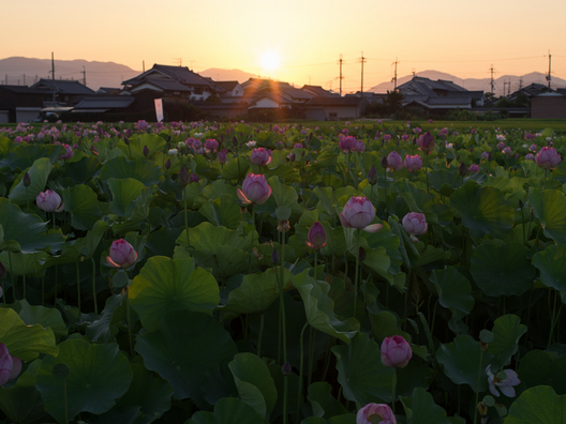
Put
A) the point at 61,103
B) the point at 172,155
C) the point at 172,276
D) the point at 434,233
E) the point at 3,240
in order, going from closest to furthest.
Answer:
1. the point at 172,276
2. the point at 3,240
3. the point at 434,233
4. the point at 172,155
5. the point at 61,103

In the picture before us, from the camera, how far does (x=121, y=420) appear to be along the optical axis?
0.85m

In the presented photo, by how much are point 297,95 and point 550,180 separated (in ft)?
163

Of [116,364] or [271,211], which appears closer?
[116,364]

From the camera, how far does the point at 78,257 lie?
136cm

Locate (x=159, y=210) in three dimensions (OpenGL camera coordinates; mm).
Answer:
(-397, 5, -1751)

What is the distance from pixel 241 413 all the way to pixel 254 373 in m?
0.08

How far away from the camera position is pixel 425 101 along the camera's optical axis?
51.9m

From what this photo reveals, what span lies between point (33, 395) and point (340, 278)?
61cm

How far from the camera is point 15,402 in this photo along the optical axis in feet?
2.86

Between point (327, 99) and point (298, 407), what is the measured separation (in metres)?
47.7

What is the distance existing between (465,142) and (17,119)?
4707cm

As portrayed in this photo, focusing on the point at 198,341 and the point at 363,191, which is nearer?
the point at 198,341

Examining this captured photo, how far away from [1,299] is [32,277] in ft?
0.55

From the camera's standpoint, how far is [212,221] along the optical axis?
1.59 metres

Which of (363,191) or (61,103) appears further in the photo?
(61,103)

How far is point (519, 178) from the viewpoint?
2.24 meters

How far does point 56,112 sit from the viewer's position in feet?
134

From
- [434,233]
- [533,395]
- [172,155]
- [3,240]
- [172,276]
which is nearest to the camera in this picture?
[533,395]

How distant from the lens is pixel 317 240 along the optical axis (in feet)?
3.47

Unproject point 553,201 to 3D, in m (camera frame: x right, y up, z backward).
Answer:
(0.77, 0.03, -1.47)

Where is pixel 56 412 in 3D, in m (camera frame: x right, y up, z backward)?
(-0.35, -0.31, -0.83)

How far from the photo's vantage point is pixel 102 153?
280cm
